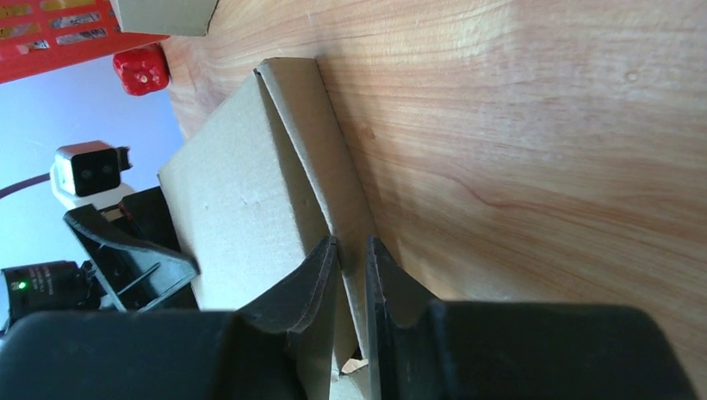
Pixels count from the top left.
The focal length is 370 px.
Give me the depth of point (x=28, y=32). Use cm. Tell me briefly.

The camera depth at point (x=28, y=32) is 32.7 centimeters.

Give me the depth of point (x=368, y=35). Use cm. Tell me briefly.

The range from the camera to point (x=368, y=35) is 12.9 centimeters.

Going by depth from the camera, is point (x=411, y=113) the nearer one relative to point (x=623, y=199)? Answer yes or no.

No

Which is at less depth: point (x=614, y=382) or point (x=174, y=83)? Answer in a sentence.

Of point (x=614, y=382) and point (x=174, y=83), the shallower in depth is point (x=614, y=382).

